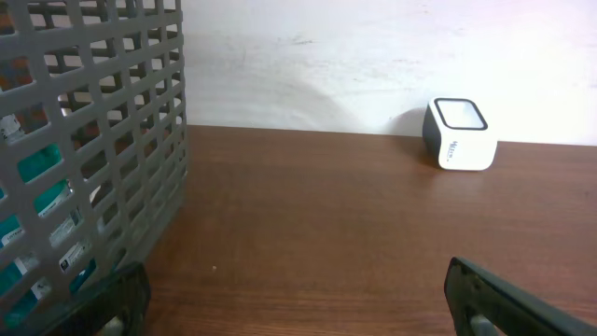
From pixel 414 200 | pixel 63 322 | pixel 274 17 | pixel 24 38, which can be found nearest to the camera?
pixel 63 322

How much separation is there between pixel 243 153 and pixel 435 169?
325 millimetres

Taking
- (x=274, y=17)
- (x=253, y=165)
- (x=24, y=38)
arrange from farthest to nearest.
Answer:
(x=274, y=17) > (x=253, y=165) > (x=24, y=38)

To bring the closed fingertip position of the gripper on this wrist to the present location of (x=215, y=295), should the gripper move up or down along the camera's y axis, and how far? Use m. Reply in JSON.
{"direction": "down", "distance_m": 0.086}

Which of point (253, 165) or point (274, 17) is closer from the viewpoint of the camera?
point (253, 165)

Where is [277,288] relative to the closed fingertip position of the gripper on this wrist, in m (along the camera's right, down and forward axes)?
(-0.020, 0.083, 0.197)

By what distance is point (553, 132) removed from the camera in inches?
23.52

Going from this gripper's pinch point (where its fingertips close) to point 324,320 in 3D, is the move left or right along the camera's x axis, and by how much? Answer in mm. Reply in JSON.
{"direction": "right", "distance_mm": 23}

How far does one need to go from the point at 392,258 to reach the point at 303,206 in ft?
0.429

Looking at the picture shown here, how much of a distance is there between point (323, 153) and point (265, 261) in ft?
0.863

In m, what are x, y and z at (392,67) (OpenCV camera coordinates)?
(0.173, -0.188, 0.563)

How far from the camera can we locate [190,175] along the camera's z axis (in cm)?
46.8

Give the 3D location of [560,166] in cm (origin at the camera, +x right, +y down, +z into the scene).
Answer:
(45.2, -0.3, 51.8)

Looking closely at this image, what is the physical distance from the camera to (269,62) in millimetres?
578

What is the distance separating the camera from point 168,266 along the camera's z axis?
31.2 cm

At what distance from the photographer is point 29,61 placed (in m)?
0.145

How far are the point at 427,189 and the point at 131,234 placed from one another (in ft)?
1.265

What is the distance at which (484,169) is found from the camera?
19.48 inches

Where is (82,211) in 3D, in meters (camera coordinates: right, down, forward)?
(-0.140, 0.028, 0.194)

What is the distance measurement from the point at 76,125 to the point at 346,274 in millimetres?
260

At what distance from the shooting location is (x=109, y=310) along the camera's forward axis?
0.248ft

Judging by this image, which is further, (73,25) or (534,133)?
(534,133)

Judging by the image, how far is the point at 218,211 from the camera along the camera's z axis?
0.393m

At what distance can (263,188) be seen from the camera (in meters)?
0.441

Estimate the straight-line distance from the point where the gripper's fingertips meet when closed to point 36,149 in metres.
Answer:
0.154

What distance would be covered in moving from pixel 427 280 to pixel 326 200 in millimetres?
163

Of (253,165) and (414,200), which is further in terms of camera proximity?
(253,165)
